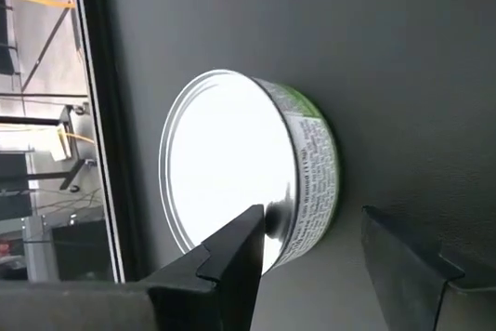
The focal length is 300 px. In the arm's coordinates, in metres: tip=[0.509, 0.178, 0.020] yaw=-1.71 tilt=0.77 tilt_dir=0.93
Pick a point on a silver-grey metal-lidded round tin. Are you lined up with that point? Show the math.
Silver-grey metal-lidded round tin: at (248, 150)
Spot straight below the gripper: (317, 219)
Gap right in the image ≈ -0.025 m
Gap up in the image ≈ 0.026 m
Image right, in the arm's axes = (cos(yaw), sin(yaw)) = (cos(-1.71), sin(-1.71)) = (-0.139, -0.990)
Image up, in the arm's axes = (-sin(yaw), cos(yaw)) = (0.990, -0.139)
Move = gap right · image right + gap up · image up = -0.025 · (-0.139, -0.990) + 0.026 · (0.990, -0.139) = (0.029, 0.021) m
New position = tip + move = (0.509, 0.178) + (0.029, 0.021) = (0.538, 0.199) m
Distance to move = √(0.029² + 0.021²) = 0.036 m
Lined up (within 0.02 m)? 0.036 ≥ 0.02, so no
